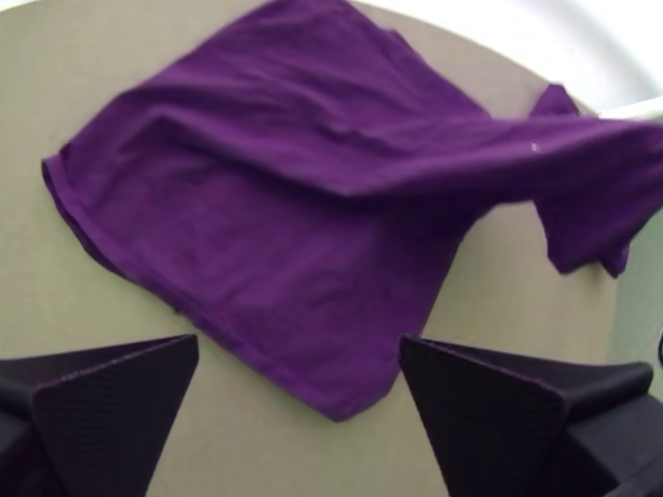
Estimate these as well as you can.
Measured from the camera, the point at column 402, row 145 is 0.34 metres away.
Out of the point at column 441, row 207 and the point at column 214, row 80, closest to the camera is the point at column 214, row 80.
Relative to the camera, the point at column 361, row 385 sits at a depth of 0.33 metres.
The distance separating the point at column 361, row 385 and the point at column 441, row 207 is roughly 0.20 metres.
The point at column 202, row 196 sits 0.29 metres from the camera.
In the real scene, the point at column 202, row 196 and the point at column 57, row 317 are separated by 0.19 metres, point to point.
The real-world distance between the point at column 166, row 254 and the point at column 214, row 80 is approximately 0.17 metres.
